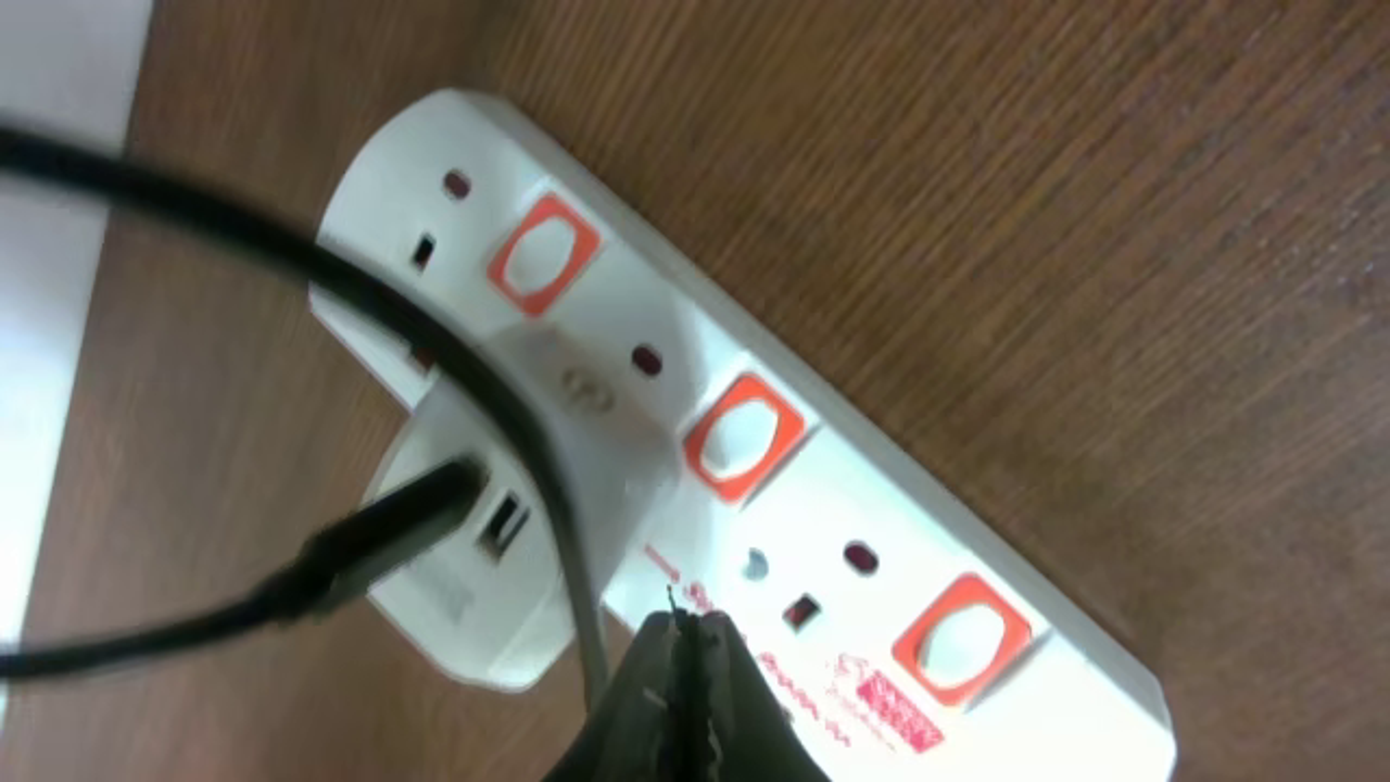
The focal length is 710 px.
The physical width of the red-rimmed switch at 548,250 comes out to 22 mm.
